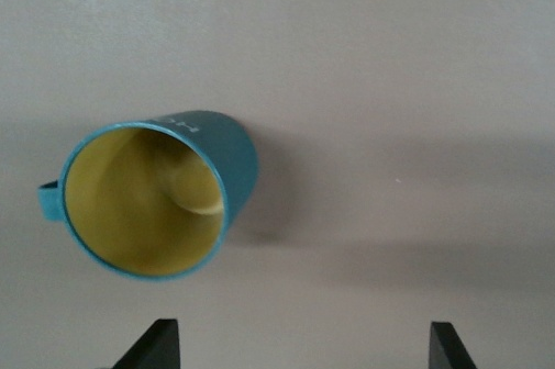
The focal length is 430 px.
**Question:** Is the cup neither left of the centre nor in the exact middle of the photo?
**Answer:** No.

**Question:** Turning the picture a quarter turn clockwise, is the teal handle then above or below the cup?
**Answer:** Above.

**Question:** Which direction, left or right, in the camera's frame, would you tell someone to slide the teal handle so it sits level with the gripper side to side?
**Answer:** Right.

